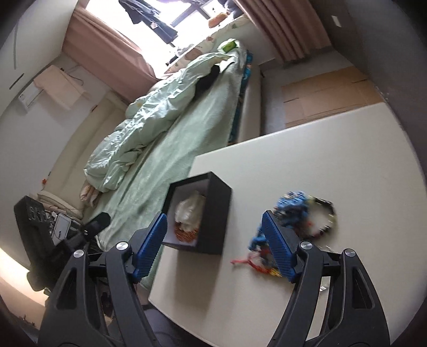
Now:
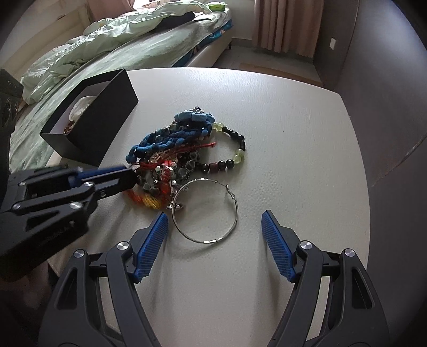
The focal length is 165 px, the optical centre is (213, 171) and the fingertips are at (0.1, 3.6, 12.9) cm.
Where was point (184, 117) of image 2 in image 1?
[286, 208]
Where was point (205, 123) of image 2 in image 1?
[303, 208]
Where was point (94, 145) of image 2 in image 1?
[214, 244]
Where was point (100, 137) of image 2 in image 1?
[216, 234]
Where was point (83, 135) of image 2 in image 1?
[205, 242]
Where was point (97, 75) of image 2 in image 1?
[185, 178]
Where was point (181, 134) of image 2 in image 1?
[288, 222]
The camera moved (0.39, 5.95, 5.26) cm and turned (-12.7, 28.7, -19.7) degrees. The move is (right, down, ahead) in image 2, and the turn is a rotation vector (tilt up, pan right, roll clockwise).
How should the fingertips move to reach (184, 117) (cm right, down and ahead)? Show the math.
In image 1: (286, 208)
Lens distortion: too large to triangulate
Depth ≈ 14.2 cm
Right of the camera ≈ -2.7 cm
Down from the camera ≈ -4.9 cm
From the fingertips = (right, down, depth) - fingertips = (-2.7, -4.9, 14.2) - (0.1, 3.6, 12.9) = (-2.8, -8.5, 1.3) cm
Between the fingers? no
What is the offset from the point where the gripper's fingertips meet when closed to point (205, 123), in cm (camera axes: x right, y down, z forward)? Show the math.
In image 1: (303, 208)
Lens distortion: too large to triangulate
Depth ≈ 14.4 cm
Right of the camera = (x - centre x) · depth / focal length = (205 - 213) · 14.4 / 165 = -0.7 cm
Down from the camera = (y - centre y) · depth / focal length = (123 - 171) · 14.4 / 165 = -4.2 cm
From the fingertips = (right, down, depth) - fingertips = (-0.7, -4.2, 14.4) - (0.1, 3.6, 12.9) = (-0.8, -7.8, 1.5) cm
Between the fingers? no
